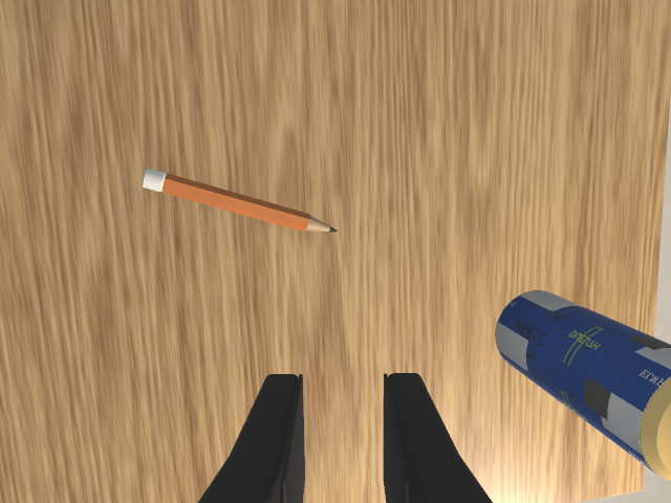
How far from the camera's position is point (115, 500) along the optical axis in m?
0.32

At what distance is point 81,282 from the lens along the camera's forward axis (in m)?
0.29

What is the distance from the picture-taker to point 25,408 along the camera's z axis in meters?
0.30

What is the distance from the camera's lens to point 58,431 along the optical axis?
0.31m

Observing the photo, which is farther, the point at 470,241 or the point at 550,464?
the point at 550,464

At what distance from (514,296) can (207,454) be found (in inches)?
8.42

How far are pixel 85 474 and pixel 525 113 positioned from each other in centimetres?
33.5

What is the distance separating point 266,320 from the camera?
1.046 feet

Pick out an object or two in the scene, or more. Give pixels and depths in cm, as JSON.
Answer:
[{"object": "can", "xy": [594, 371], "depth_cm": 25.4}, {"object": "pencil", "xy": [231, 201], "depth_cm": 29.3}]

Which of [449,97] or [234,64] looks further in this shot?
[449,97]

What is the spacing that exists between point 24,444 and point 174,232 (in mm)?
147

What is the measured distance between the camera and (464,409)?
355 mm

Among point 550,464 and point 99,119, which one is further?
point 550,464

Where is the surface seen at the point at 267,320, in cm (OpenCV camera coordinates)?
(-4.0, 4.0, 31.9)

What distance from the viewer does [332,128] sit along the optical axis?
0.31m

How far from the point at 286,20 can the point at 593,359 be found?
233 millimetres

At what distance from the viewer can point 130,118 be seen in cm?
28.5

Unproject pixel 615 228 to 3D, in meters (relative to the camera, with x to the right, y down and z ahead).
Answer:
(0.182, -0.015, 0.353)
